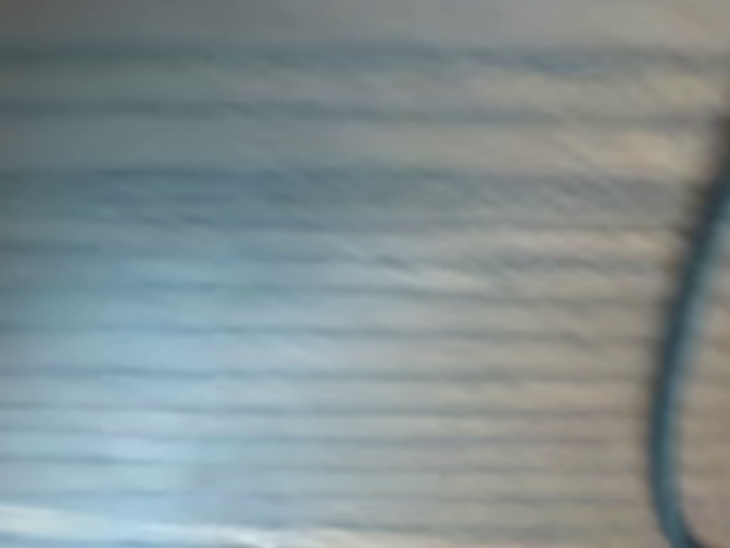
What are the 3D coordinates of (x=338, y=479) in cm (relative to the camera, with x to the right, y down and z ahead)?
(-0.4, 3.2, 18.3)

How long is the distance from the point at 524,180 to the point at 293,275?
0.113 feet

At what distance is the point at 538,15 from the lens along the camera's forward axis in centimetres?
14.1

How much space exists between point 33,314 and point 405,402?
2.20 inches

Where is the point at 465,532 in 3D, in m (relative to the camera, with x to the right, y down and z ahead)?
(0.017, 0.044, 0.194)

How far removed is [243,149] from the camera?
0.146 meters

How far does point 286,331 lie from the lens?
0.538ft

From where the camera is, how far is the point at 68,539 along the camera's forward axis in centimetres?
18.2

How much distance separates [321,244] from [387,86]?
0.025 meters

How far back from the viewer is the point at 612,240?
163 mm

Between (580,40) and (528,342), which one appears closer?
(580,40)

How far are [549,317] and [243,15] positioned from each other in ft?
0.214

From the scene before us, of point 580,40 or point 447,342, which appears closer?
point 580,40

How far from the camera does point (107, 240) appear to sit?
151 millimetres

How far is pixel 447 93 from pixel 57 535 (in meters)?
0.093

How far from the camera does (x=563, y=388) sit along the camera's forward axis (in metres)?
0.178

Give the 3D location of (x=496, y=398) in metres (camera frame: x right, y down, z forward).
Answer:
(0.021, 0.019, 0.178)

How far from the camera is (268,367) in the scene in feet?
0.549

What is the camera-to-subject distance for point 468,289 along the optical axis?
164mm
